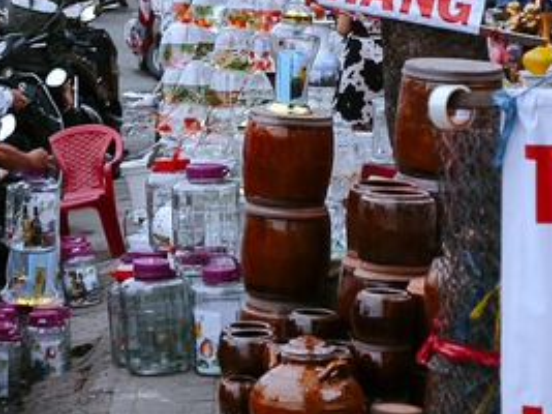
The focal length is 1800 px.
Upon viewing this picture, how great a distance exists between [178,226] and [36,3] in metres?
4.21

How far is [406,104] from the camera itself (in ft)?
24.3

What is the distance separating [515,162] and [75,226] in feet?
28.6

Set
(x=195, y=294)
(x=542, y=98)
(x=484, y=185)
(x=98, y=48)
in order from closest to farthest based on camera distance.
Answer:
(x=542, y=98)
(x=484, y=185)
(x=195, y=294)
(x=98, y=48)

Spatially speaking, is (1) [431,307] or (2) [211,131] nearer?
(1) [431,307]

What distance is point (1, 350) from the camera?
8.52m

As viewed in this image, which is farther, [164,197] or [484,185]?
[164,197]

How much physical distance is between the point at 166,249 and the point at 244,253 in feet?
5.57

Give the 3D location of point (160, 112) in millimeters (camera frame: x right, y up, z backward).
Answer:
(-788, 640, -12194)

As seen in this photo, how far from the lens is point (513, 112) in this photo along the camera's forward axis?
4176mm

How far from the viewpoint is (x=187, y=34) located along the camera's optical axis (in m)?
12.3

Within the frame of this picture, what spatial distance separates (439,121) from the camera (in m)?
4.28

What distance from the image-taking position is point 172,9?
13.8 meters

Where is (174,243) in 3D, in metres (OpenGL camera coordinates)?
(-0.53, -0.19, -9.40)

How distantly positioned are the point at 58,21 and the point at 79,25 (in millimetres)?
1751

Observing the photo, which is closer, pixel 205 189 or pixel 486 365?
pixel 486 365

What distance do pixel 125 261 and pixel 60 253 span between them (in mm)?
870

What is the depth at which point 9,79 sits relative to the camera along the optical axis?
12.1 meters

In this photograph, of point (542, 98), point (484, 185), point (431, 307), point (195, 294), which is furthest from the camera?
point (195, 294)

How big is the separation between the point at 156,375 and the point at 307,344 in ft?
6.16

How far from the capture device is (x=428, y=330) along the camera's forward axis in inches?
272

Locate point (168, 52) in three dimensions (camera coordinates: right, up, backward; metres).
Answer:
(-0.74, 1.06, -12.35)

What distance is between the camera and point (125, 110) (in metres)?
16.0
